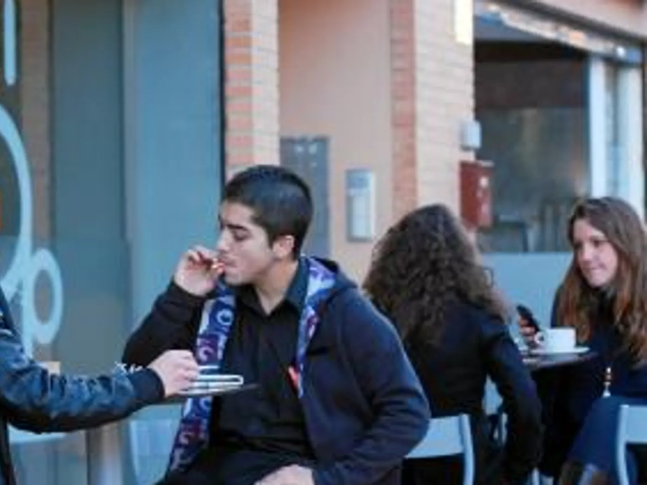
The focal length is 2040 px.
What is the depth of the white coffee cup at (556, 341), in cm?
800.8
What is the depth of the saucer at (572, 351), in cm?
798.0
